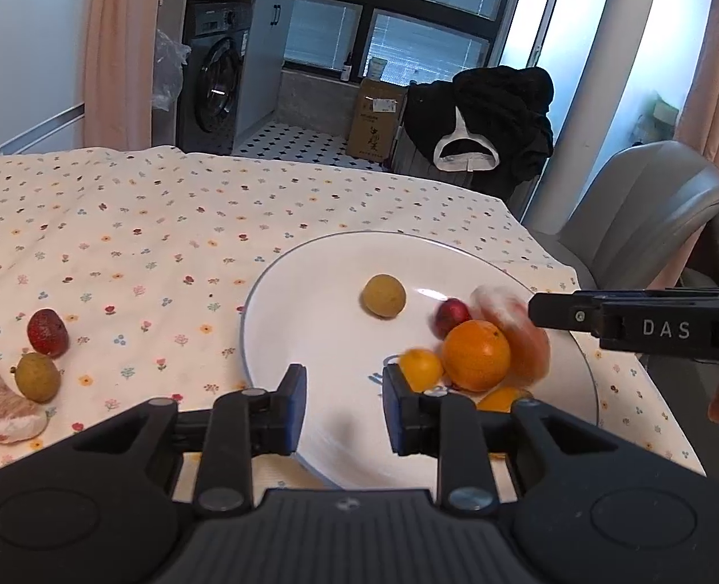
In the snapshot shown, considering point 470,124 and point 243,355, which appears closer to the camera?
point 243,355

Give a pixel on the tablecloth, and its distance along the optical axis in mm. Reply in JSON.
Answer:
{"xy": [122, 235], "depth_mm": 288}

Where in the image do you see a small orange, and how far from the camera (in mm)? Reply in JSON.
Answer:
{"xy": [421, 369], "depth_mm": 221}

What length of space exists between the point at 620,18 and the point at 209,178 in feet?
3.829

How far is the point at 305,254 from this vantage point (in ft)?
0.856

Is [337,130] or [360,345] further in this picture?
[337,130]

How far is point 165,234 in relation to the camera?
29.7 cm

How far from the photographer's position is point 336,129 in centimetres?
261.3

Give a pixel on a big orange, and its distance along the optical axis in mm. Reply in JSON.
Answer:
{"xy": [477, 356], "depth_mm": 233}

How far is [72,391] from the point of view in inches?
7.14

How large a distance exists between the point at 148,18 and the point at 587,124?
4.179ft

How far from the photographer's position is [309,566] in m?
0.047

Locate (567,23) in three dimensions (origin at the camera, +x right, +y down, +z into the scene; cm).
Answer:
(80.3, -100.6, 124.0)

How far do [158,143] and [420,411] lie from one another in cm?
157.4

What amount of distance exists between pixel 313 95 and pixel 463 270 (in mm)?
2568

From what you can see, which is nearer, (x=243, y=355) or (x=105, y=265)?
(x=243, y=355)

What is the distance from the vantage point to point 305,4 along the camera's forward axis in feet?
7.391

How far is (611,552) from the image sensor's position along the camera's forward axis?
0.044 meters

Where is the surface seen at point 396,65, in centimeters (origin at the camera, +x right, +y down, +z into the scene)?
(24.8, -144.9, 245.6)

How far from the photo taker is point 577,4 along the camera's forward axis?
3.698 ft

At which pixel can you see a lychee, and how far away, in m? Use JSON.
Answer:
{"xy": [46, 332], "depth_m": 0.183}

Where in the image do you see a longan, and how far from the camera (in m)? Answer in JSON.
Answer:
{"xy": [38, 376], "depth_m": 0.162}
